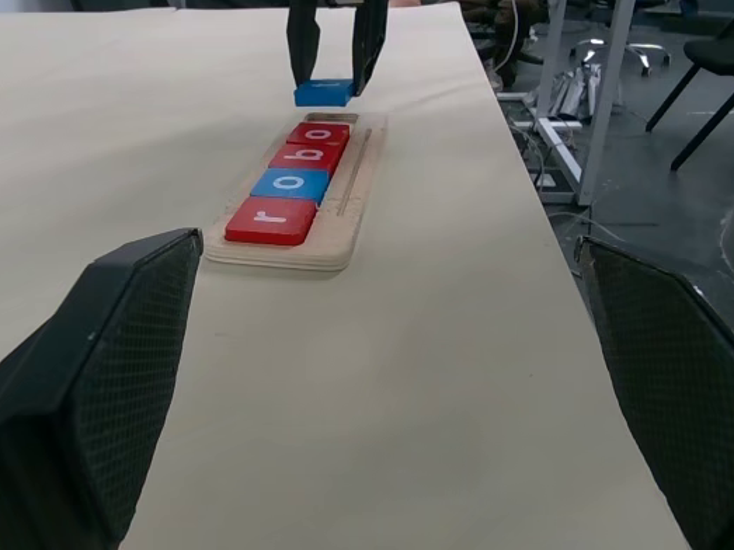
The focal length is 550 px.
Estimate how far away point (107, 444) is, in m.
0.064
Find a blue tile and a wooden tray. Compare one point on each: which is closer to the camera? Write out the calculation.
Blue tile: pixel (295, 184), depth ≈ 24.6 cm
Wooden tray: pixel (326, 251), depth ≈ 20.5 cm
Compare the depths: 20.5 < 24.6
Closer: wooden tray
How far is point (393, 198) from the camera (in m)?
0.257
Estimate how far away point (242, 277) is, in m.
0.204
